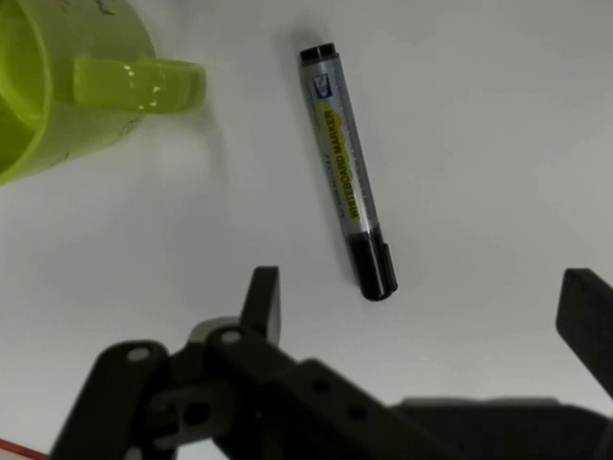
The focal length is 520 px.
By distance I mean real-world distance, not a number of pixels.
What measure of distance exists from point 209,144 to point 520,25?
158 millimetres

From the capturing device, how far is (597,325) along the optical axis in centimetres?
13.6

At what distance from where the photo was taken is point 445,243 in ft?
0.89

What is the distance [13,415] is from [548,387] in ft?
1.05

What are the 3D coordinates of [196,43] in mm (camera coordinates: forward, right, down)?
(252, -52, -90)

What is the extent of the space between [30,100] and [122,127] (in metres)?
0.06

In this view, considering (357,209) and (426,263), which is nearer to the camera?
(357,209)

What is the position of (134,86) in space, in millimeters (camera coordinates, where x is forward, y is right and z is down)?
(187, -61, -51)

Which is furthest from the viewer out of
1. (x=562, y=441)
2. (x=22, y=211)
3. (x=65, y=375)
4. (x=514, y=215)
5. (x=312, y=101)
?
(x=65, y=375)

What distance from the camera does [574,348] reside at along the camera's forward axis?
5.88 inches

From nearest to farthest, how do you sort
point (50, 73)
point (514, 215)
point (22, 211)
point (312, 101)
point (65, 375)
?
point (50, 73)
point (312, 101)
point (514, 215)
point (22, 211)
point (65, 375)

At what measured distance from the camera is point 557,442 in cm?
8.6

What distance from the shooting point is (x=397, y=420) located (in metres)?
0.08

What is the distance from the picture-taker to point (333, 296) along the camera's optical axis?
286 mm

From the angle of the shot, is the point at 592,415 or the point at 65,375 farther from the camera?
the point at 65,375

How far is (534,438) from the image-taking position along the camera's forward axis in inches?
3.42

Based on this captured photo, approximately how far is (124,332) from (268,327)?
0.20 metres

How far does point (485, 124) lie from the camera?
25.0cm

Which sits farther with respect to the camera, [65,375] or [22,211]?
[65,375]

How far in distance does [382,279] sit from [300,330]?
2.40 inches

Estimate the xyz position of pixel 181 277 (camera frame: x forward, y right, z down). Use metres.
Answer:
(0.291, -0.069, 0.026)

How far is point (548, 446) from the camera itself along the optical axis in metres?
0.09

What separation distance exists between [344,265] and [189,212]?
0.09 m
